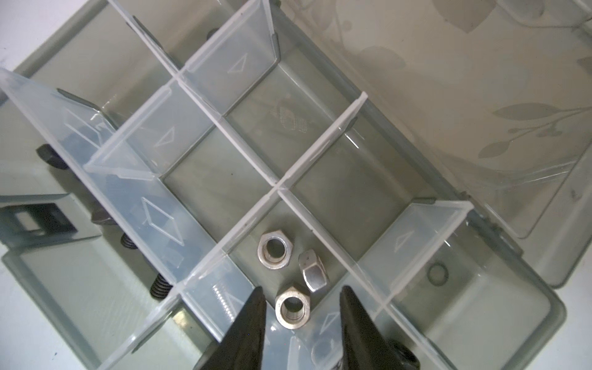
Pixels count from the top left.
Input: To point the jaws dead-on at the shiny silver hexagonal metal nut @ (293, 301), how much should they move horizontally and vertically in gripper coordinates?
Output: 0.6 centimetres to the left, 5.0 centimetres down.
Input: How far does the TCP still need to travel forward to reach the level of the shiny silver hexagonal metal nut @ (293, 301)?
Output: Roughly 3.3 centimetres.
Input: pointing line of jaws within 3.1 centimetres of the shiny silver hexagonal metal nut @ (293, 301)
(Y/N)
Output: N.
